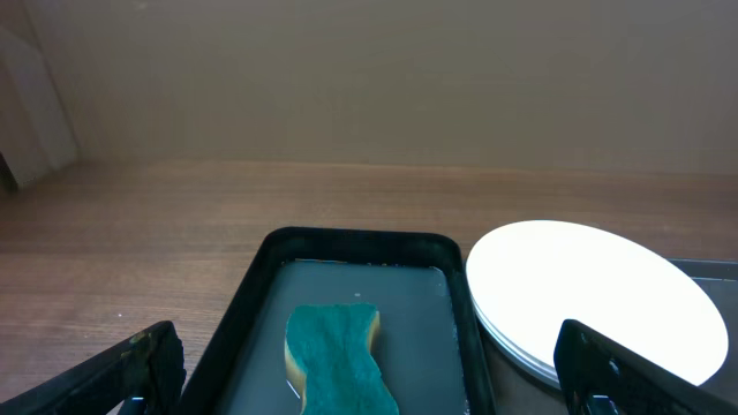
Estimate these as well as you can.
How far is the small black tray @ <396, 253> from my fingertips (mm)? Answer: About 284 mm
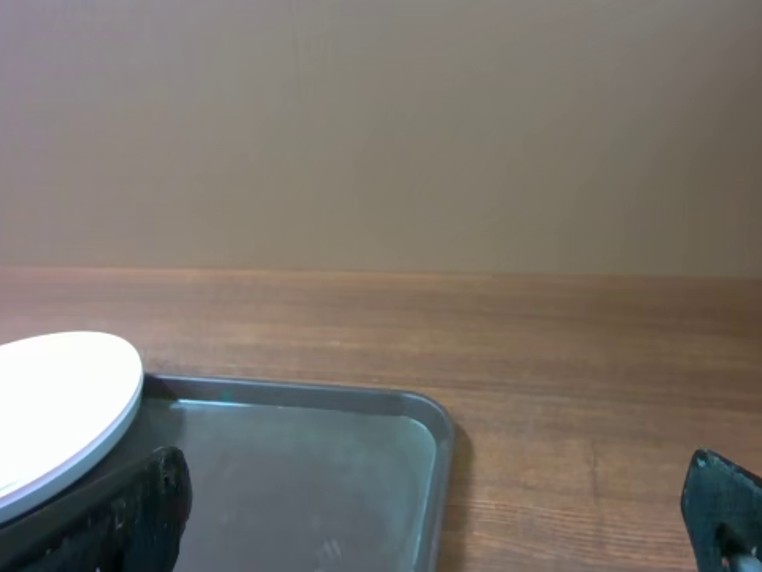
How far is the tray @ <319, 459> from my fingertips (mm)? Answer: About 285 mm
